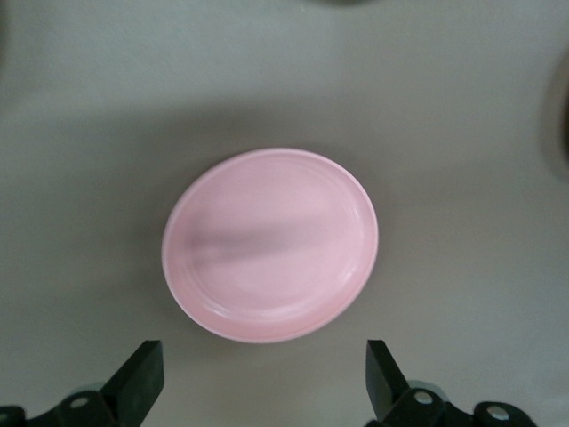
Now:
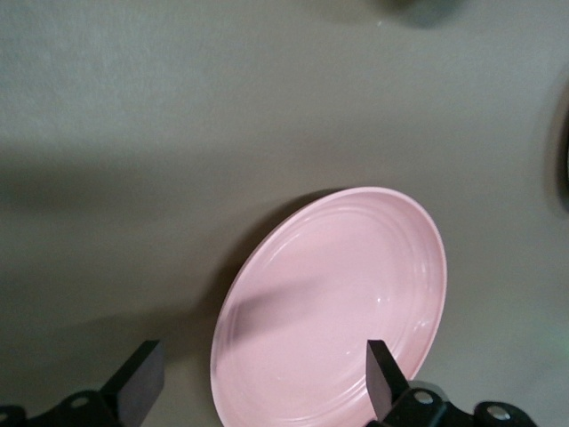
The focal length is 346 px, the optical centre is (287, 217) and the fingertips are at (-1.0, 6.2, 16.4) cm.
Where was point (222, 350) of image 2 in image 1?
[178, 273]
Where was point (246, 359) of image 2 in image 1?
[203, 280]
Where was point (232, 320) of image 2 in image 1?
[180, 252]
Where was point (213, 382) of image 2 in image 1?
[174, 292]
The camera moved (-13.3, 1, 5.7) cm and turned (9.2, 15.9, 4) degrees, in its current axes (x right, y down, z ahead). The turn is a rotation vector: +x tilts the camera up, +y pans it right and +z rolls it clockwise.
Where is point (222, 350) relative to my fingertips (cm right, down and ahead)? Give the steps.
In image 1: (178, 273)
Lens distortion: small
With the camera's turn undone = (178, 273) rotated by (-9.2, -15.9, -4) degrees = (58, 358)
Parallax in x = 58 - 222 = -164 px
Pixels from centre = 58 - 287 = -229 px
Depth = (focal length * move right - pixels from centre * move ahead) / parallax = (346 * (-13.3) - (-229) * 5.7) / (-164) = (-4601.8 - (-1305.3)) / (-164) = -3296.5 / (-164) = 20.1 cm
Right of the camera = (x - centre x) * depth / focal length = (222 - 287) * 20.1 / 346 = -3.8 cm
Down from the camera = (y - centre y) * depth / focal length = (350 - 217) * 20.1 / 346 = 7.7 cm
Offset = (right, down, depth) - fingertips = (-3.8, 7.7, 20.1) - (-1.0, 6.2, 16.4) = (-2.8, 1.5, 3.7) cm
Is that point where the fingertips would close? no
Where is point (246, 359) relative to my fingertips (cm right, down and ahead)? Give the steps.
In image 1: (203, 280)
Lens distortion: small
With the camera's turn undone = (203, 280) rotated by (-9.2, -15.9, -4) degrees = (91, 362)
Parallax in x = 91 - 246 = -155 px
Pixels from centre = 91 - 287 = -196 px
Depth = (focal length * move right - pixels from centre * move ahead) / parallax = (346 * (-13.3) - (-196) * 5.7) / (-155) = (-4601.8 - (-1117.2)) / (-155) = -3484.6 / (-155) = 22.5 cm
Right of the camera = (x - centre x) * depth / focal length = (246 - 287) * 22.5 / 346 = -2.7 cm
Down from the camera = (y - centre y) * depth / focal length = (359 - 217) * 22.5 / 346 = 9.2 cm
Offset = (right, down, depth) - fingertips = (-2.7, 9.2, 22.5) - (-1.0, 6.2, 16.4) = (-1.7, 3.0, 6.1) cm
Is that point where the fingertips would close? no
